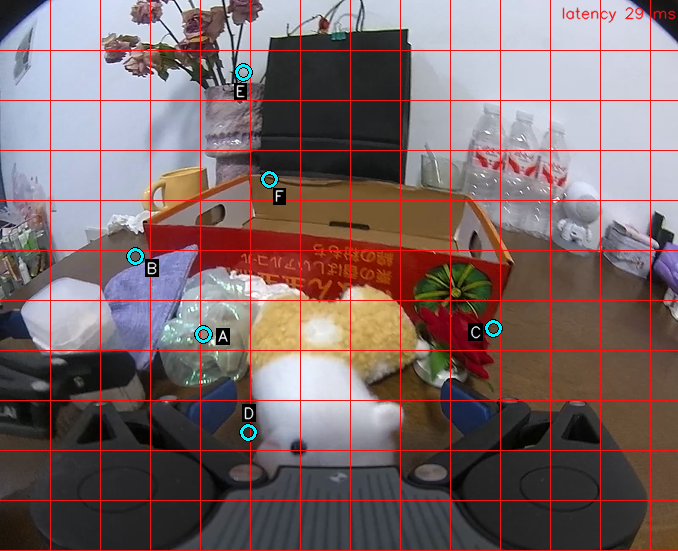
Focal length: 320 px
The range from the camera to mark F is 17.1 inches.
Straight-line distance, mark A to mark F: 13.1 inches.
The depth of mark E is 21.0 inches.
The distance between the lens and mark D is 6.4 inches.
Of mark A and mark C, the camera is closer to mark A.
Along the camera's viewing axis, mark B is 14.3 inches out.
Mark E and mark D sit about 28.0 inches from each other.
